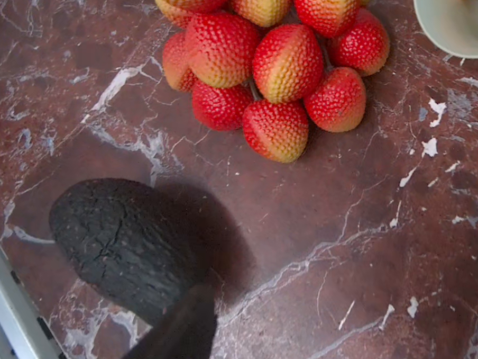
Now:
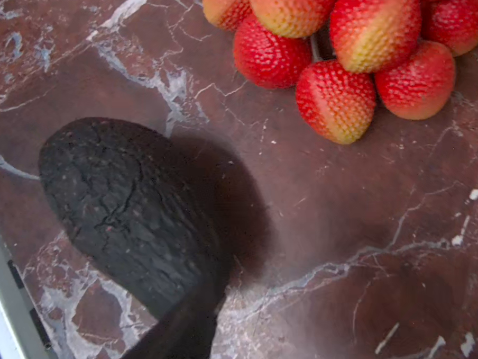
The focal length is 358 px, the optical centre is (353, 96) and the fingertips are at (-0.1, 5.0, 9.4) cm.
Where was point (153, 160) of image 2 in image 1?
[135, 202]
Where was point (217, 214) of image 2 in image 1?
[191, 236]
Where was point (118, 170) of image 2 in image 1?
[107, 213]
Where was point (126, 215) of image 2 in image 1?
[117, 245]
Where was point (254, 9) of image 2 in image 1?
[194, 72]
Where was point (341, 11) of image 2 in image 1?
[256, 60]
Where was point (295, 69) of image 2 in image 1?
[240, 111]
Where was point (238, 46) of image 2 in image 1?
[194, 102]
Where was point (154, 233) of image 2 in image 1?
[139, 256]
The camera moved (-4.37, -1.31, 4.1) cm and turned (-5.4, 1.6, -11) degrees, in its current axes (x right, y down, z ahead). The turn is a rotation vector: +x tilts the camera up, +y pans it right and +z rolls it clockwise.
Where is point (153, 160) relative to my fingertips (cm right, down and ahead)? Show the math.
In image 1: (135, 202)
Lens distortion: small
Corrected for the turn = (135, 202) rotated by (5.4, -1.6, 11) degrees = (112, 124)
Parallax in x = 112 - 153 = -41 px
Pixels from centre = 112 - 353 = -241 px
Depth = (focal length * move right - pixels from centre * move ahead) / parallax = (358 * (-4.37) - (-241) * 4.1) / (-41) = (-1564.46 - (-988.1)) / (-41) = -576.36 / (-41) = 14.1 cm
Right of the camera: about -7.9 cm
Down from the camera: about 2.3 cm
From the fingertips = (right, down, depth) - fingertips = (-7.9, 2.3, 14.1) - (-0.1, 5.0, 9.4) = (-7.8, -2.7, 4.7) cm
Would the fingertips close on that exact spot? no
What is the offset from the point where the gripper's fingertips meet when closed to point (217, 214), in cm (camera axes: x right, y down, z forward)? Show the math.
In image 1: (191, 236)
Lens distortion: small
Corrected for the turn = (191, 236) rotated by (5.4, -1.6, 11) degrees = (163, 167)
Parallax in x = 163 - 217 = -54 px
Pixels from centre = 163 - 353 = -190 px
Depth = (focal length * move right - pixels from centre * move ahead) / parallax = (358 * (-4.37) - (-190) * 4.1) / (-54) = (-1564.46 - (-779)) / (-54) = -785.46 / (-54) = 14.5 cm
Right of the camera: about -5.5 cm
Down from the camera: about 4.5 cm
From the fingertips = (right, down, depth) - fingertips = (-5.5, 4.5, 14.5) - (-0.1, 5.0, 9.4) = (-5.4, -0.5, 5.1) cm
Would the fingertips close on that exact spot? no
